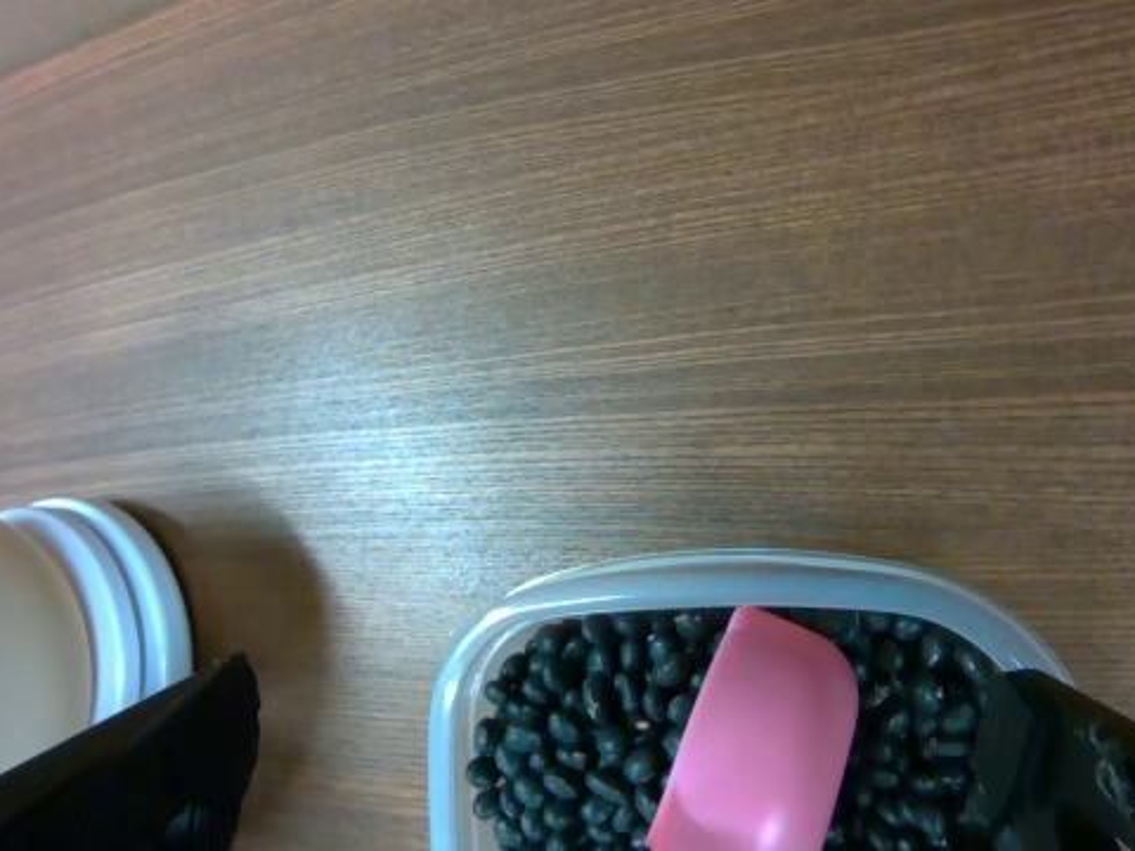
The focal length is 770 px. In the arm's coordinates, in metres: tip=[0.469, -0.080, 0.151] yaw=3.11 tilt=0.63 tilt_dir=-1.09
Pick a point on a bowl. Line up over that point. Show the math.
Bowl: pixel (715, 577)
Spot straight below the gripper: (766, 611)
Offset right in the picture ≈ -0.011 m
Offset up in the picture ≈ 0.009 m
Picture right, in the arm's axes = (cos(yaw), sin(yaw)) = (cos(3.11), sin(3.11)) = (-1.000, 0.032)
Picture up, in the arm's axes = (-sin(yaw), cos(yaw)) = (-0.032, -1.000)
Move = offset right × picture right + offset up × picture up = -0.011 × (-1.000, 0.032) + 0.009 × (-0.032, -1.000) = (0.011, -0.009) m
Goal = tip + move = (0.469, -0.080) + (0.011, -0.009) = (0.480, -0.089) m
Distance to move = √(0.011² + (-0.009)²) = 0.014 m
Lined up before the move (within 0.02 m)? 0.014 < 0.02, so yes
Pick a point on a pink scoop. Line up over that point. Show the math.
Pink scoop: pixel (757, 776)
Spot straight below the gripper: (766, 611)
Offset right in the picture ≈ 0.000 m
Offset up in the picture ≈ -0.033 m
Picture right, in the arm's axes = (cos(yaw), sin(yaw)) = (cos(3.11), sin(3.11)) = (-1.000, 0.032)
Picture up, in the arm's axes = (-sin(yaw), cos(yaw)) = (-0.032, -1.000)
Move = offset right × picture right + offset up × picture up = 0.000 × (-1.000, 0.032) + (-0.033) × (-0.032, -1.000) = (0.001, 0.033) m
Goal = tip + move = (0.469, -0.080) + (0.001, 0.033) = (0.470, -0.047) m
Distance to move = √(0.001² + 0.033²) = 0.033 m
Lined up before the move (within 0.02 m)? 0.033 ≥ 0.02, so no
